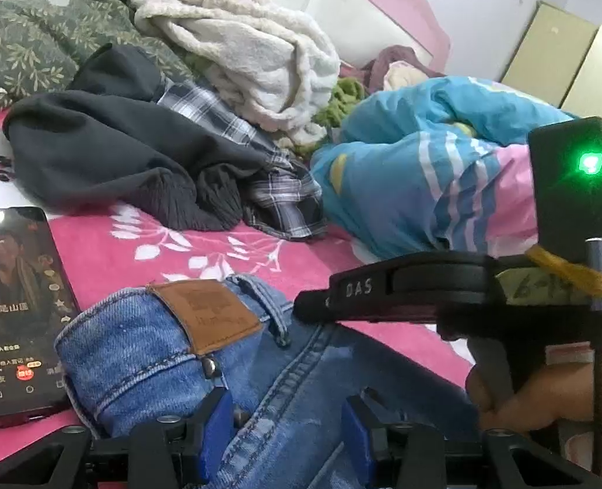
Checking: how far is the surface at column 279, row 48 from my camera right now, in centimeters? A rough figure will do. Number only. 58
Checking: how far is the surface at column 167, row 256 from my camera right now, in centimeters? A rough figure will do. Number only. 29
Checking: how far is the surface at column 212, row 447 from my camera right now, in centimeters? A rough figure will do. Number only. 10
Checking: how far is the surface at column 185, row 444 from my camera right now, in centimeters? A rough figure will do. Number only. 9
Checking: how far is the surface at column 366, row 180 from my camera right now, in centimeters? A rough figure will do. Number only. 42
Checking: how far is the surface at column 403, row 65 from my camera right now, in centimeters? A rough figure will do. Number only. 114
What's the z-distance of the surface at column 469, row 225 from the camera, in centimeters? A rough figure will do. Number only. 39
